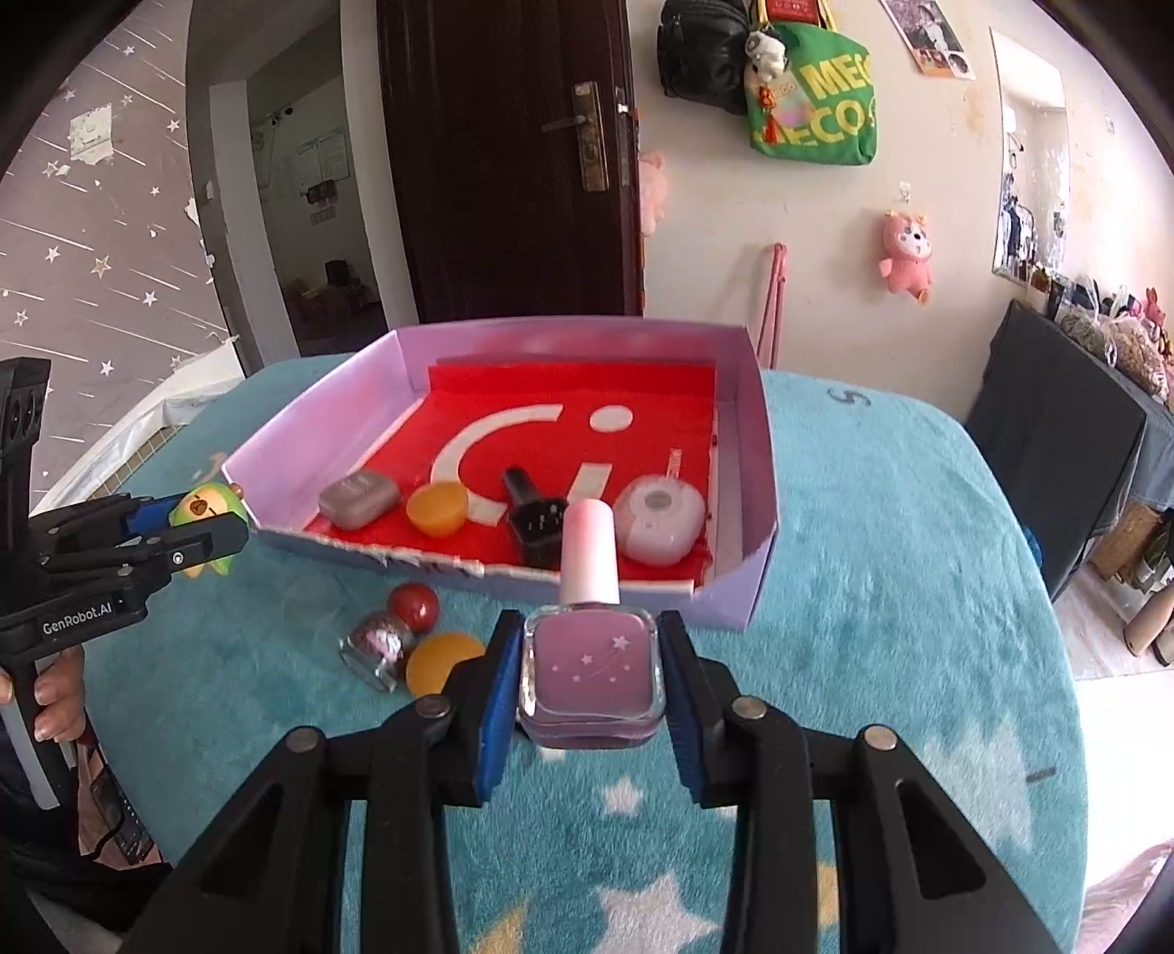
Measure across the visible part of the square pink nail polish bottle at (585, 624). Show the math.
Physical span ≈ 3.2 cm
Opposite edges: (527, 620), (656, 629)
Span in pixels = √((656 - 527)² + (629 - 620)²) = 129 px
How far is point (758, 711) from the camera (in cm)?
7.5
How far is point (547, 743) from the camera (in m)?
0.101
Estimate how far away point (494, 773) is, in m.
0.073
